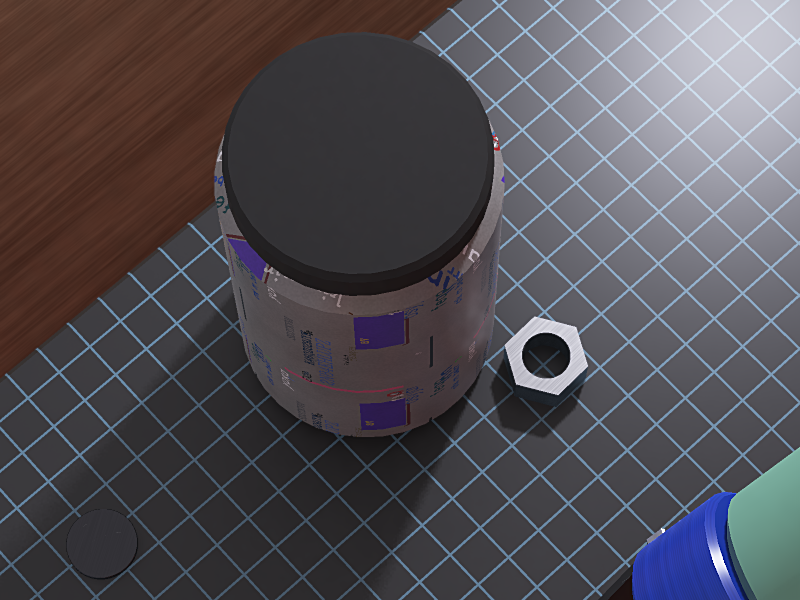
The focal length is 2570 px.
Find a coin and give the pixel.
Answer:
(102, 544)

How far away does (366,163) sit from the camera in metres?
0.762

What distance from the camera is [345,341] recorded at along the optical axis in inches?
31.08

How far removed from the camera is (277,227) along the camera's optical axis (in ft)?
2.477

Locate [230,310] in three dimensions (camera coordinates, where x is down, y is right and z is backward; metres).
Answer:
(0.004, -0.060, -0.904)

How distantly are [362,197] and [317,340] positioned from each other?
0.190 ft

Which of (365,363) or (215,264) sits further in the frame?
(215,264)

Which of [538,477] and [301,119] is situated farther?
[538,477]

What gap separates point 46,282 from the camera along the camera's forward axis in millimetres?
1506

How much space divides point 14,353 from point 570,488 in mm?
733

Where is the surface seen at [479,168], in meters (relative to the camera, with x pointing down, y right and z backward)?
(-0.039, 0.024, -0.761)

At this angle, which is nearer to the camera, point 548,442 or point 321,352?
point 321,352

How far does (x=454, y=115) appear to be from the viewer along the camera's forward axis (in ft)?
2.516

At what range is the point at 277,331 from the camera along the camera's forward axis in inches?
31.75

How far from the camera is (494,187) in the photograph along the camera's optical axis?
777mm

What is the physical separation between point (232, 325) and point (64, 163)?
1.704 ft

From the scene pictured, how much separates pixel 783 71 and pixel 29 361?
11.47 inches

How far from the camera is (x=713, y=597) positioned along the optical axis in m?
0.594
